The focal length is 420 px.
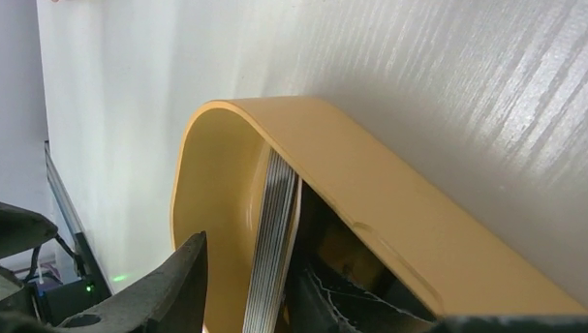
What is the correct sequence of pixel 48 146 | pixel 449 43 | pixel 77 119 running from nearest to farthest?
pixel 449 43 < pixel 77 119 < pixel 48 146

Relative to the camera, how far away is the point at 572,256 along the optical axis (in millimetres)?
104

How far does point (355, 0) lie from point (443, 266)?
0.089m

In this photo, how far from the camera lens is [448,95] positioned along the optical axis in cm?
12.2

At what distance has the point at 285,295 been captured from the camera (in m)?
0.136

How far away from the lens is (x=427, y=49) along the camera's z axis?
124 mm

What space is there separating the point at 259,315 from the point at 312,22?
107 millimetres

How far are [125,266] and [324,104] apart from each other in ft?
1.118

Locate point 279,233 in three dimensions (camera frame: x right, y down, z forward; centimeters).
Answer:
(-0.5, 2.1, 13.0)

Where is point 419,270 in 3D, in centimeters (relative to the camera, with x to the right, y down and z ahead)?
(2.6, 2.2, 9.1)

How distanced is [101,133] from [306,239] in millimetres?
330

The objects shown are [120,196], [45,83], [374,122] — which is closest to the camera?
[374,122]

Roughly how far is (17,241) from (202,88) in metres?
0.122

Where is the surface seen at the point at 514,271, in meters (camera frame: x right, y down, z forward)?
(0.053, 0.025, 0.105)

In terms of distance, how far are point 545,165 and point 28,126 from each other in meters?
0.716

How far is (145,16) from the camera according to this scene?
0.268 metres

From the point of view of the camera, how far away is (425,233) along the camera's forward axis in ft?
0.340

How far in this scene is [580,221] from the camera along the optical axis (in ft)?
0.335

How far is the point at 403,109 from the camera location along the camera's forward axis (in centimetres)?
13.4

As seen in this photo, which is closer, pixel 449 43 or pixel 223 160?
pixel 449 43

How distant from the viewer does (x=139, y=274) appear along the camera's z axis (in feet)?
1.239

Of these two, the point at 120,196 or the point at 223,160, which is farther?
the point at 120,196
